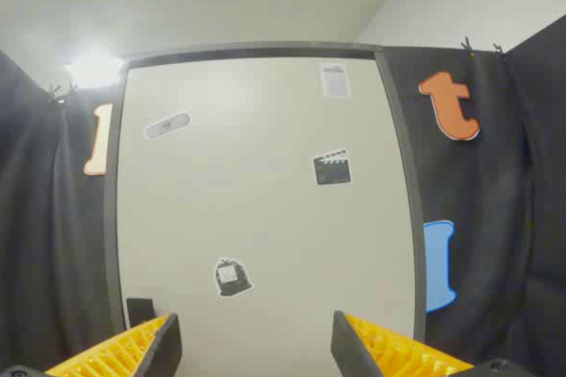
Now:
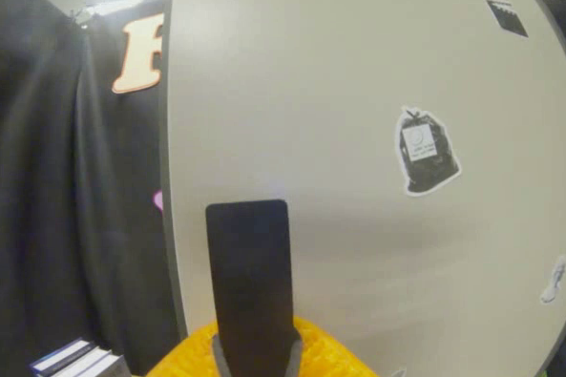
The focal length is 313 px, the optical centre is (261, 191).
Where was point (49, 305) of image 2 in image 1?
[30, 341]
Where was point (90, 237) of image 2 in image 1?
[63, 289]
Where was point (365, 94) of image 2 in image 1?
[193, 246]
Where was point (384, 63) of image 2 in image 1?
[207, 227]
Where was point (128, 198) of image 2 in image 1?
[94, 260]
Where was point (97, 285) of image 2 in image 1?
[69, 329]
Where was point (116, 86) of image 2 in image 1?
[86, 168]
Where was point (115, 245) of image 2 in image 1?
[84, 298]
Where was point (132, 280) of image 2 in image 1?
[97, 326]
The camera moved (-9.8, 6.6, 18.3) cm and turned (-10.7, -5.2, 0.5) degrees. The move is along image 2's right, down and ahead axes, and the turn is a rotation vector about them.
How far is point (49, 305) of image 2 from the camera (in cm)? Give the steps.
Match in image 1: (30, 341)
Lens distortion: too large to triangulate
Depth ≈ 59.2 cm
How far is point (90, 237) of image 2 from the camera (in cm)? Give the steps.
Match in image 1: (63, 289)
Lens distortion: too large to triangulate
Depth ≈ 74.9 cm
